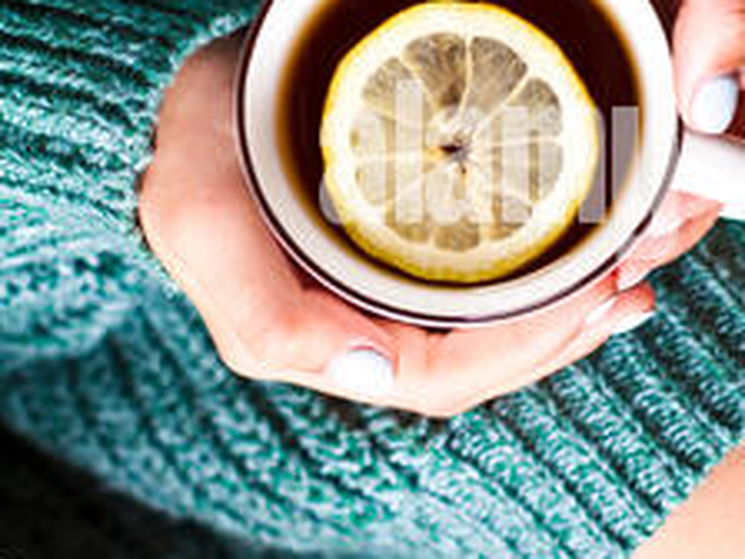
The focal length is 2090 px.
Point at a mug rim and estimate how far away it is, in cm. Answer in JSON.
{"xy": [281, 227], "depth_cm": 42.1}
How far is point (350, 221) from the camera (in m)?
0.43
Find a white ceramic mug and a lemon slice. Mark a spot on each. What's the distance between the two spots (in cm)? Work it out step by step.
White ceramic mug: at (636, 34), depth ≈ 43.4 cm
Lemon slice: at (457, 141), depth ≈ 44.0 cm
Gap in the image plane ≈ 4.3 cm
Depth gap = 44.0 - 43.4 = 0.6 cm
Distance = √(gap in the image plane² + depth gap²) = √(4.3² + 0.6²) = 4.3 cm
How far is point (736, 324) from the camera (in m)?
0.49
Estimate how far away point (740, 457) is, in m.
0.51
